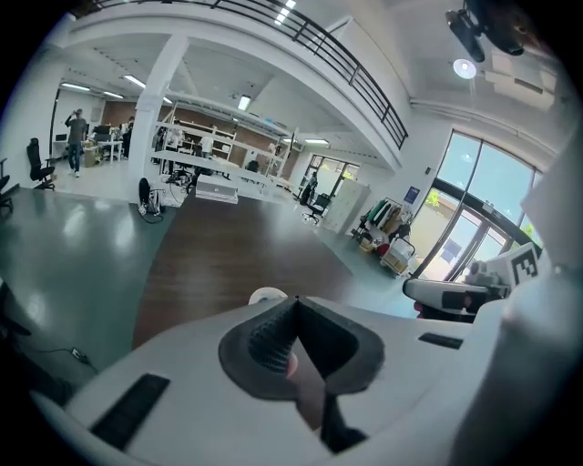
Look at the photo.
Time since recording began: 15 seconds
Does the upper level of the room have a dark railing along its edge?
Yes, a dark railing runs along the edge of the upper level.
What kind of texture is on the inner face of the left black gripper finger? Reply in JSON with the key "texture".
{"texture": "ridged"}
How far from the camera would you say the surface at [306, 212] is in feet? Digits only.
17.4
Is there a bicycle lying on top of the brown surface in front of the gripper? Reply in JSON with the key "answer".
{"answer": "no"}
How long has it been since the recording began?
It has been 15 seconds since the recording began.
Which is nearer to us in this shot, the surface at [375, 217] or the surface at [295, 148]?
surface at [375, 217]
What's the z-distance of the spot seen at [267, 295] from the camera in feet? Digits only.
1.1
